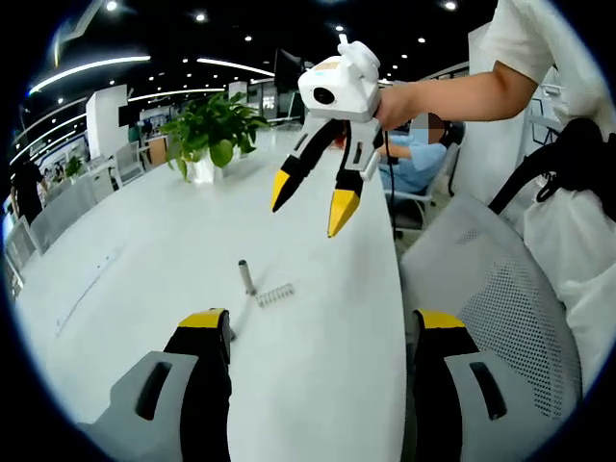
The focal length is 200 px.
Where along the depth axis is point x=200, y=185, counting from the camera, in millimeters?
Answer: Approximately 600 mm
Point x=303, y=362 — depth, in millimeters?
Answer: Approximately 186 mm
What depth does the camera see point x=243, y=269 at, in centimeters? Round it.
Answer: Approximately 23 cm
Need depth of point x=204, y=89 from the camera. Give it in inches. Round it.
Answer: Approximately 176 in
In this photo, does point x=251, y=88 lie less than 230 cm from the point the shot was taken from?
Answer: No
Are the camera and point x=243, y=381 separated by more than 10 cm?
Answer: Yes
